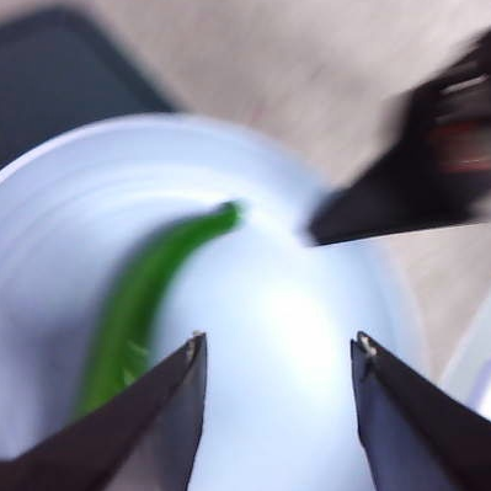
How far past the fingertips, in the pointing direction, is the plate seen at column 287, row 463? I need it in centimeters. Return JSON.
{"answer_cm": 10.0}

